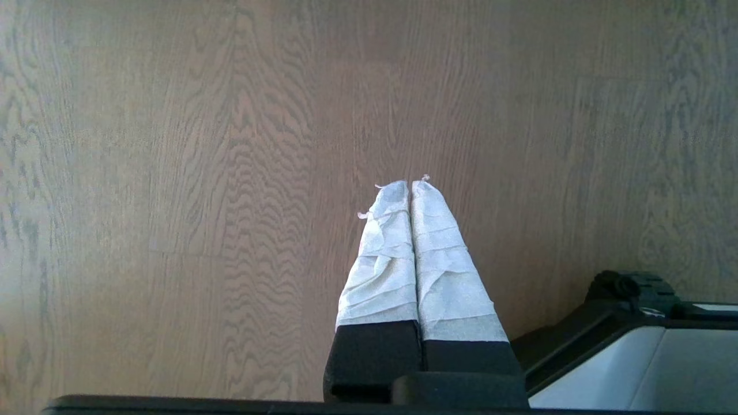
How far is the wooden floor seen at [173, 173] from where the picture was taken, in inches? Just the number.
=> 23.5
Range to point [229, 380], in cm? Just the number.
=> 62.2
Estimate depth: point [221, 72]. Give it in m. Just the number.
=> 0.581
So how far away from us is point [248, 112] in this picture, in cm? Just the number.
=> 58.4
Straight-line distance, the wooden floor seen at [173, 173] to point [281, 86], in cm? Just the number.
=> 22.1
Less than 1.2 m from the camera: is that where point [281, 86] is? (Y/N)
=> Y
